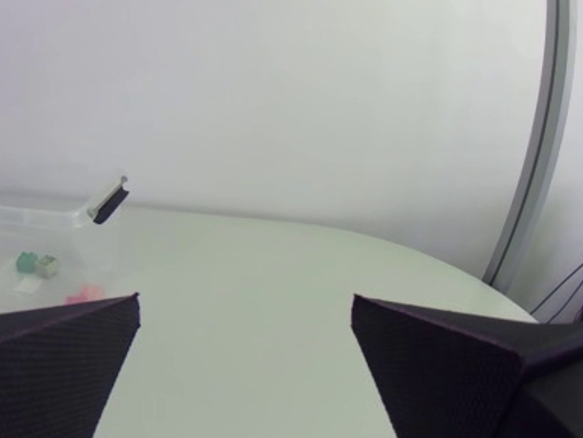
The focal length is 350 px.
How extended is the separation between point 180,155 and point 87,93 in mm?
269

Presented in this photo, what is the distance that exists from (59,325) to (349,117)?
28.80 inches

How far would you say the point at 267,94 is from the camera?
0.688 metres

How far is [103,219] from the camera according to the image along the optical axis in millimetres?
348

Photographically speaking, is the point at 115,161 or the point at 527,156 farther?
the point at 115,161

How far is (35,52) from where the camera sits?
57.2cm

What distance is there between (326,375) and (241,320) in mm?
144

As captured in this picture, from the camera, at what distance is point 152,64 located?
0.632m

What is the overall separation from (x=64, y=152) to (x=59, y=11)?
34.8 centimetres

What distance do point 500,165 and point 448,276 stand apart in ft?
1.255

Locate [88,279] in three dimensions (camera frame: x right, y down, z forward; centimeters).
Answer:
(-26.6, 8.2, 39.4)

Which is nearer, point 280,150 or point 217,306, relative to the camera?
point 217,306

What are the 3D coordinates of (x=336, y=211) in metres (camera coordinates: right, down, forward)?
(0.108, -0.018, 0.814)

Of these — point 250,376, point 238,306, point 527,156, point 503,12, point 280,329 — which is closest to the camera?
point 250,376

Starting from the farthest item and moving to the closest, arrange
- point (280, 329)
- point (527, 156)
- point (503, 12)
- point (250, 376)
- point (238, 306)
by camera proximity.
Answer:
point (503, 12), point (527, 156), point (238, 306), point (280, 329), point (250, 376)

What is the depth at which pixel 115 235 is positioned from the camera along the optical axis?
47.7 cm

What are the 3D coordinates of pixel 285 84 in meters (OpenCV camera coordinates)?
(-0.008, -0.281, 0.683)

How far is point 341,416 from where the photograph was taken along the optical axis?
34.0 centimetres

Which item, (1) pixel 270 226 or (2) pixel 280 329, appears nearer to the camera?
(2) pixel 280 329

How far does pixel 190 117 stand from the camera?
69.2cm

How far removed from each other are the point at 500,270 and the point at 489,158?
31.2 centimetres

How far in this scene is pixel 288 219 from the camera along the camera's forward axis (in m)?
0.813

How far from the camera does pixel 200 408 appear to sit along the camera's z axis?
32.1 cm
